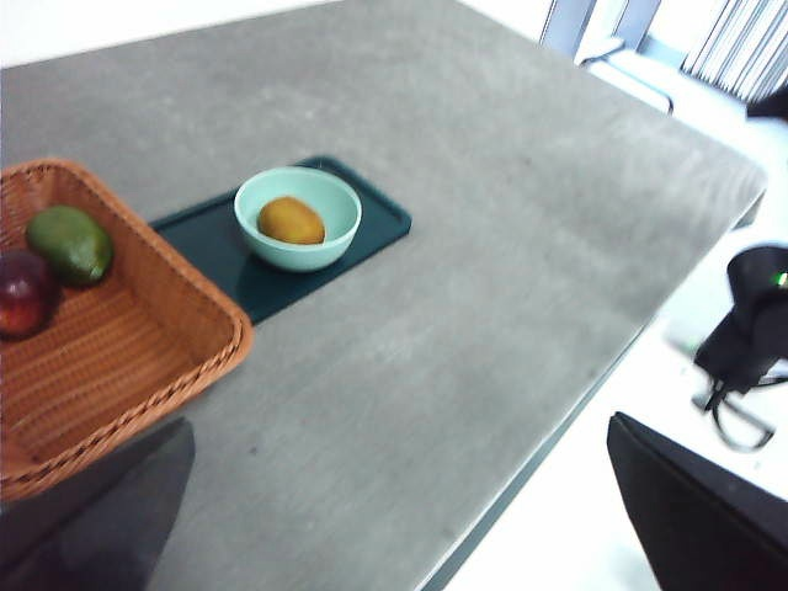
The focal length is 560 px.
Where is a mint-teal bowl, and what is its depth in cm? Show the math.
Location: (326, 193)
Edge pixels: (235, 197), (354, 237)
Apparent size = √((354 - 235)² + (237 - 197)²) = 126 px
Physical size ≈ 12.3 cm
Distance from the camera = focal length × physical size / apparent size = 560 × 12.3 / 126 = 54.7 cm
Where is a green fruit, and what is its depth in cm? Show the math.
Location: (64, 234)
Edge pixels: (39, 212), (102, 275)
Apparent size = √((102 - 39)² + (275 - 212)²) = 89 px
Physical size ≈ 7.3 cm
Distance from the camera = focal length × physical size / apparent size = 560 × 7.3 / 89 = 45.9 cm
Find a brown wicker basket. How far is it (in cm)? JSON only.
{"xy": [132, 344], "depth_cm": 46.2}
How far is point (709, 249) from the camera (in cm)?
72.1
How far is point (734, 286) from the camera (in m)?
0.506
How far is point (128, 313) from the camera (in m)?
0.482
